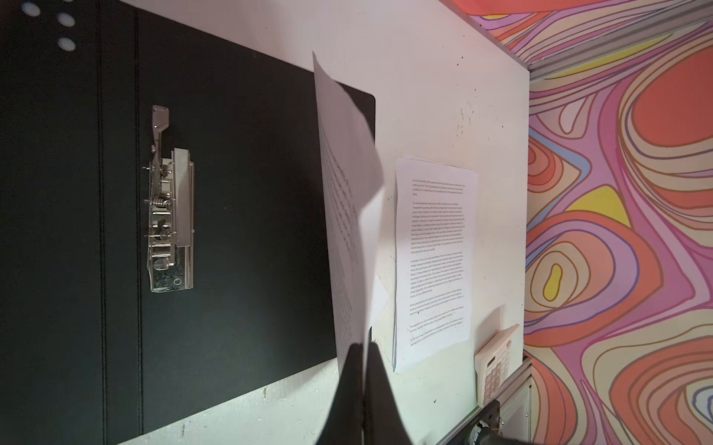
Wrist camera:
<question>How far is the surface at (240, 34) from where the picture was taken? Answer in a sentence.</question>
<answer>It's roughly 23.0 centimeters from the lens.</answer>
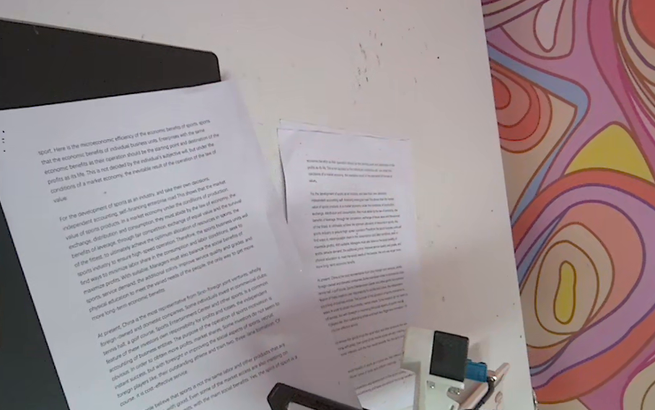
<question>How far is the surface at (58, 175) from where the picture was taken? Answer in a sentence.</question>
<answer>It's roughly 33.0 centimeters from the lens.</answer>
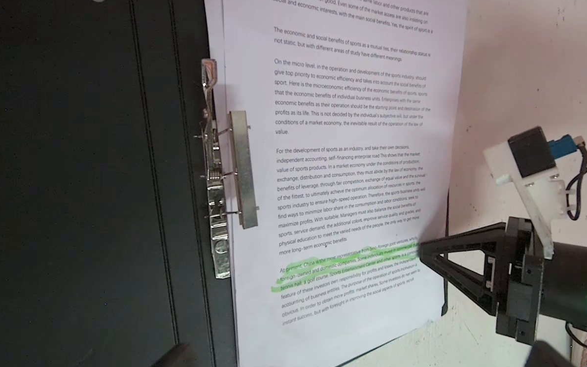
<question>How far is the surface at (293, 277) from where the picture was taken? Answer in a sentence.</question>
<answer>It's roughly 26.1 centimeters from the lens.</answer>
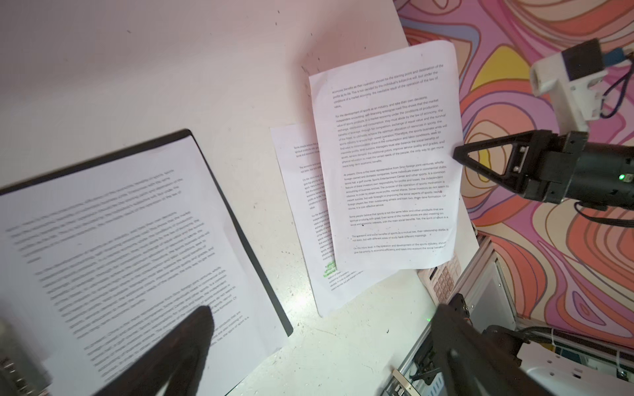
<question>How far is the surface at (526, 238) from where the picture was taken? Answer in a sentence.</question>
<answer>It's roughly 56.9 centimeters from the lens.</answer>
